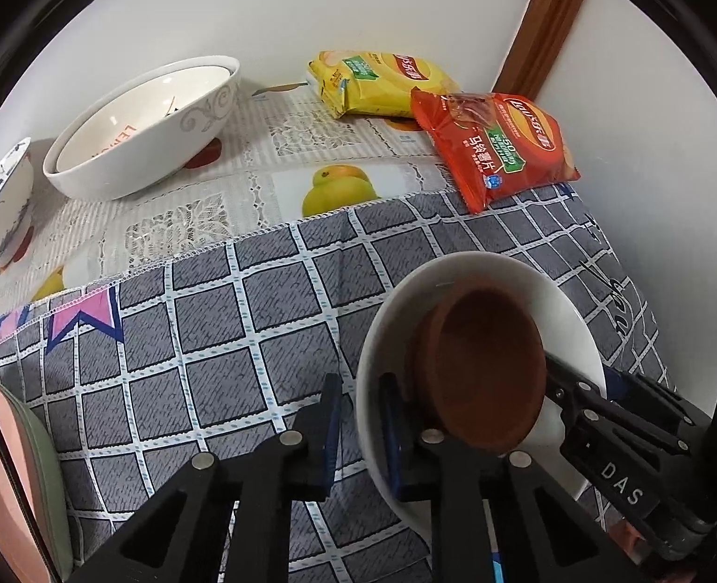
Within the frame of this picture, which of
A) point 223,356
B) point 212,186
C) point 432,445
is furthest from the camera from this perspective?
point 212,186

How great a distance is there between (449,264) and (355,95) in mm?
205

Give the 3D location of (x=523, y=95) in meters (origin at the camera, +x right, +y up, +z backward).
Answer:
(0.291, 0.357, -0.362)

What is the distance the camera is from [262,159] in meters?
0.21

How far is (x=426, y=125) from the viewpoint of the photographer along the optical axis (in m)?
0.20

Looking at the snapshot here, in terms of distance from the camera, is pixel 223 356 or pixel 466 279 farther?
pixel 223 356

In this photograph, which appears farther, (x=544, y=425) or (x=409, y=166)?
(x=409, y=166)

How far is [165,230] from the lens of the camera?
0.16 metres

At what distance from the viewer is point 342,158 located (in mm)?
219

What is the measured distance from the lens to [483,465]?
0.203 feet

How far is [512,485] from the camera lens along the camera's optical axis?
0.05m

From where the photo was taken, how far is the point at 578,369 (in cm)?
11.0

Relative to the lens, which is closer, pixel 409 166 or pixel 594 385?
pixel 594 385

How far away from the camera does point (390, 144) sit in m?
0.24

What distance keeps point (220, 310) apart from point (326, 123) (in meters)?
0.21

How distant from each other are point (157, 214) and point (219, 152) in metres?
0.08

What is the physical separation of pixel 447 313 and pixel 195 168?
0.22 m

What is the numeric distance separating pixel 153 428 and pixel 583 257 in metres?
0.35

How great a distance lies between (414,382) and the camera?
96 millimetres

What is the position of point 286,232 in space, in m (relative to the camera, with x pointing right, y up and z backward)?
(-0.044, 0.037, -0.172)

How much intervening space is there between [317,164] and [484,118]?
0.464 ft

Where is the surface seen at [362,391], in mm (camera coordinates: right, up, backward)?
(1, -31, -85)

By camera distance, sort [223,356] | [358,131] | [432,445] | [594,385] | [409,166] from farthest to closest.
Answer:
[358,131] > [409,166] > [223,356] > [594,385] > [432,445]
